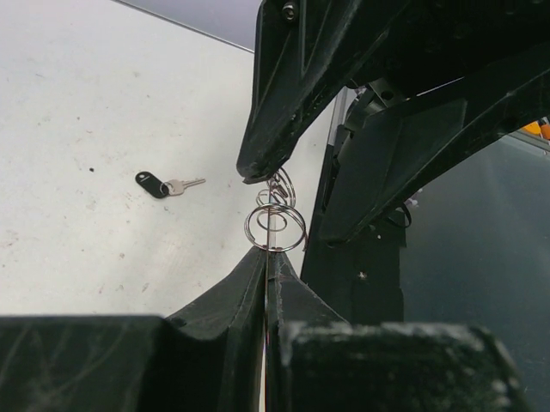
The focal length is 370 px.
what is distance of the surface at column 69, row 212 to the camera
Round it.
Estimated at 0.41 meters.
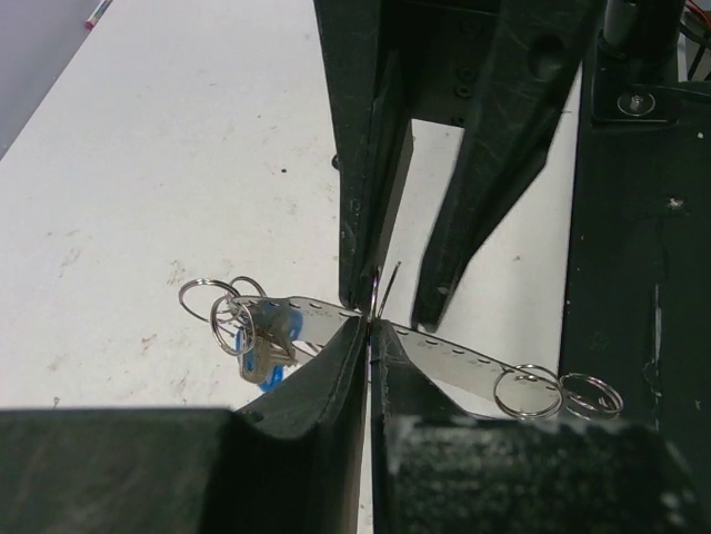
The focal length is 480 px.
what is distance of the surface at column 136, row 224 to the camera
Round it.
Estimated at 0.53 meters.
